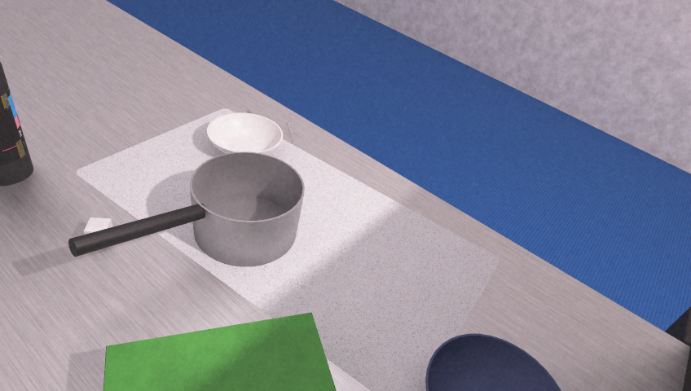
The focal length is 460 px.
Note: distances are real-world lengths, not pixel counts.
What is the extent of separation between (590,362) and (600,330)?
0.245 ft

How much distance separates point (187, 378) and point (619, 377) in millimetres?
591

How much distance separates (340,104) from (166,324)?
2.40 meters

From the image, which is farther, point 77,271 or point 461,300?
point 461,300

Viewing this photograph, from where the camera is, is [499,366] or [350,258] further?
[350,258]

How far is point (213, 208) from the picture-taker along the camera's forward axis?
773 mm

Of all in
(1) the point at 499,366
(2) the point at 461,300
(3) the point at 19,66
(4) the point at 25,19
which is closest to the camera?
(1) the point at 499,366

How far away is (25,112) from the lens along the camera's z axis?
89.2cm

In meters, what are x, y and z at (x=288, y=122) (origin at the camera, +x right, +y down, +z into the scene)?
(-0.129, -0.164, 1.029)

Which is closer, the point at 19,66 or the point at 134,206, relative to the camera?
the point at 134,206

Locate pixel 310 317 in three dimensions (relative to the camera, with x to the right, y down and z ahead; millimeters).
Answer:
(-44, 150, 566)

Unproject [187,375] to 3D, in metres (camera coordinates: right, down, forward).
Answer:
(-0.167, 0.189, 0.483)

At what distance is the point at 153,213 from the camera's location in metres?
0.74

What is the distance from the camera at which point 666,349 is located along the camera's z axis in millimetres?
713

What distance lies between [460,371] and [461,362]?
0.01 meters

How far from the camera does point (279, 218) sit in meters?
0.65

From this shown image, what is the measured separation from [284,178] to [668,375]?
25.76 inches

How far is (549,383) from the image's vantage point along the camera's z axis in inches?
23.15

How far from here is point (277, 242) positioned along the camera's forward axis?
2.251ft

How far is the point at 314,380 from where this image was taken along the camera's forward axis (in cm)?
50.4

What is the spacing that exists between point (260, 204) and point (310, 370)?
0.36 metres

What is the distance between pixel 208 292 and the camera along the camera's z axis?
0.65 m

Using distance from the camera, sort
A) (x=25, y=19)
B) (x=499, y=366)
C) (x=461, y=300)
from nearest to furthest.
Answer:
(x=499, y=366), (x=461, y=300), (x=25, y=19)
